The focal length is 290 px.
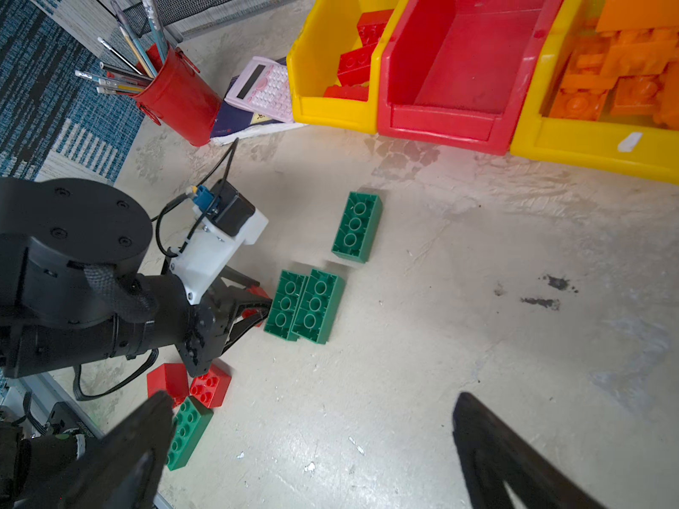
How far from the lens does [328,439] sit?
262mm

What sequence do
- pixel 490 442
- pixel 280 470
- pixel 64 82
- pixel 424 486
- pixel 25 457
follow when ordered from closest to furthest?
pixel 490 442
pixel 424 486
pixel 280 470
pixel 25 457
pixel 64 82

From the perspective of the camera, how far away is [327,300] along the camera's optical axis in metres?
0.288

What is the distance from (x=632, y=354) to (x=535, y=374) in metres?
0.056

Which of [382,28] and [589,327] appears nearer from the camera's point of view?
[589,327]

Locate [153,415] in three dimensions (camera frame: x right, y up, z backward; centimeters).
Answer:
(-5.5, -4.4, -8.0)

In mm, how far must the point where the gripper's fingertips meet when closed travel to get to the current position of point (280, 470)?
230

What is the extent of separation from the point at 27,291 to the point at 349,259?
24.2 centimetres

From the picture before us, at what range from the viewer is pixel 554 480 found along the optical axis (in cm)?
6.6

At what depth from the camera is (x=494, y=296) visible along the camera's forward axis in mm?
247

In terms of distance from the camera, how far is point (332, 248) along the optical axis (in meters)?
0.290

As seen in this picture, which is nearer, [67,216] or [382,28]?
[67,216]

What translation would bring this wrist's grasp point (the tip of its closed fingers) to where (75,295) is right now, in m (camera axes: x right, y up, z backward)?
(-0.123, 0.030, -0.038)

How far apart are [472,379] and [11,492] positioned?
1.578 ft

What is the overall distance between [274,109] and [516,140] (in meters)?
0.292

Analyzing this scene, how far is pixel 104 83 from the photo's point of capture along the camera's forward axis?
0.337 meters

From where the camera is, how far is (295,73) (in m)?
0.327

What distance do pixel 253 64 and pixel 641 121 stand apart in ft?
1.493

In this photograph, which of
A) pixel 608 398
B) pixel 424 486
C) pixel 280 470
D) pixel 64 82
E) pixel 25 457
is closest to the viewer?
pixel 608 398

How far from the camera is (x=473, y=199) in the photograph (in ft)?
0.904

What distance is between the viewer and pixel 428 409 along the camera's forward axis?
241 mm

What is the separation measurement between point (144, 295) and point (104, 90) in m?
0.330

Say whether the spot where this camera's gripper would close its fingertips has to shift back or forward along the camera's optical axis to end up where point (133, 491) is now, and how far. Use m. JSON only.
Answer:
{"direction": "back", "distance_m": 0.019}

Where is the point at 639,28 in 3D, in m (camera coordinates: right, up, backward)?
(0.196, 0.140, -0.207)

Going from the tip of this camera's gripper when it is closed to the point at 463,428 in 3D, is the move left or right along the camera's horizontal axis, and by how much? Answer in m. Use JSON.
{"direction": "right", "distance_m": 0.048}

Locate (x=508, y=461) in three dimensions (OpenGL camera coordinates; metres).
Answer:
(0.040, -0.047, -0.074)

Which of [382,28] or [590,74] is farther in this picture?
[382,28]
